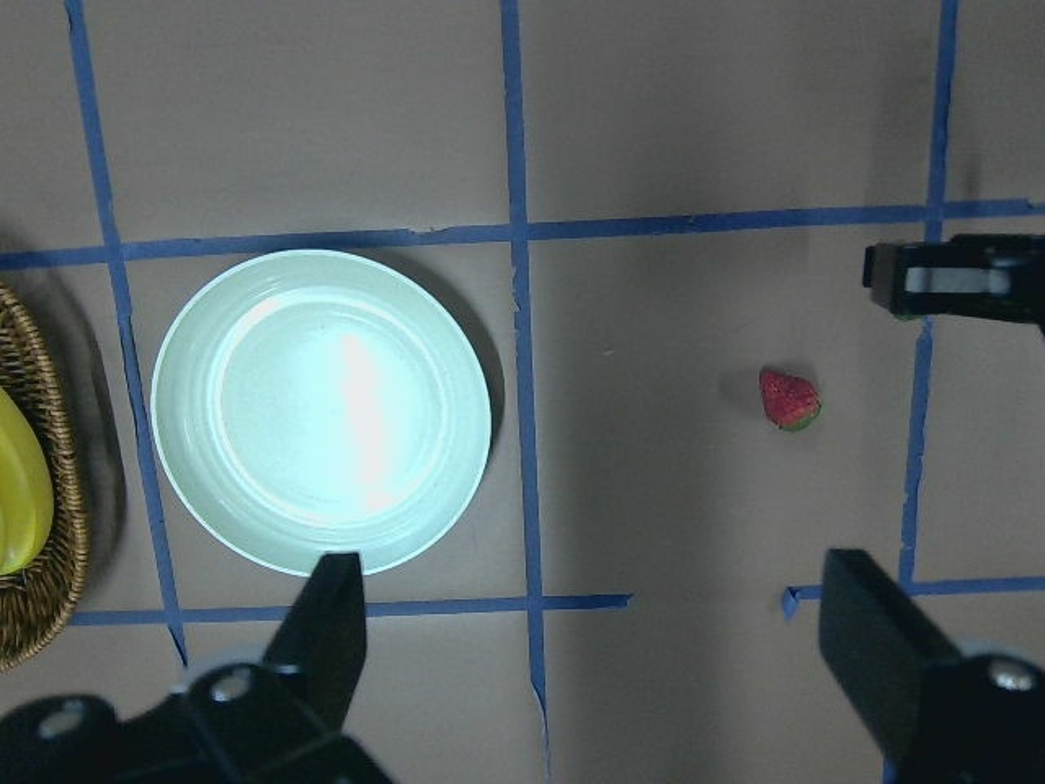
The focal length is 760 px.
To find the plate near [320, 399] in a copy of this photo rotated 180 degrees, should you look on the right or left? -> Right
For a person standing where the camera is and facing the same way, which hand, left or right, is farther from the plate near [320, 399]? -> Right
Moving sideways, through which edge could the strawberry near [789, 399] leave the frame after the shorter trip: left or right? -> Right
